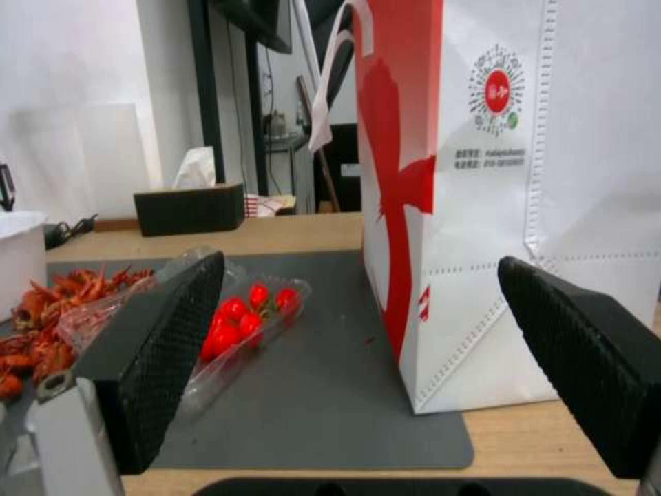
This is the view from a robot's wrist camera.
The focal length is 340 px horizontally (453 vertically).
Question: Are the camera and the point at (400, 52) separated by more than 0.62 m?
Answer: nope

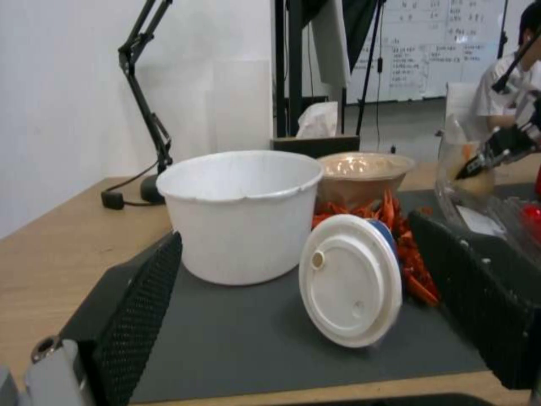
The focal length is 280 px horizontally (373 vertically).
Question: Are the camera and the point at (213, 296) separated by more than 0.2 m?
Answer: yep

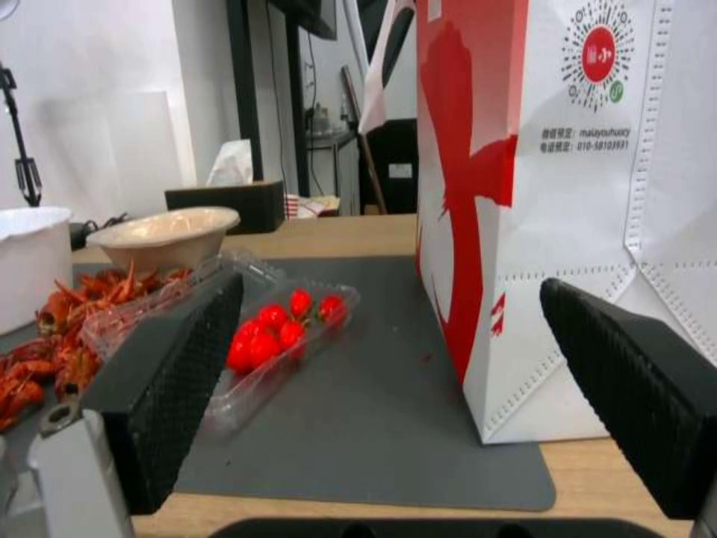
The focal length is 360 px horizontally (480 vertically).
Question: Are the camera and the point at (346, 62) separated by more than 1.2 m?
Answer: yep

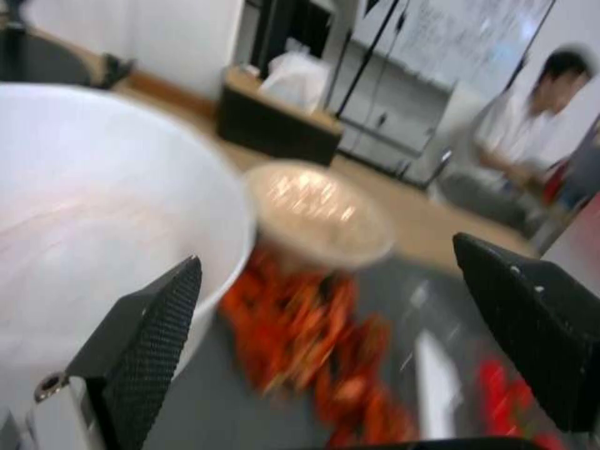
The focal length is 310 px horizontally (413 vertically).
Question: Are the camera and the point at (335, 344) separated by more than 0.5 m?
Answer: nope

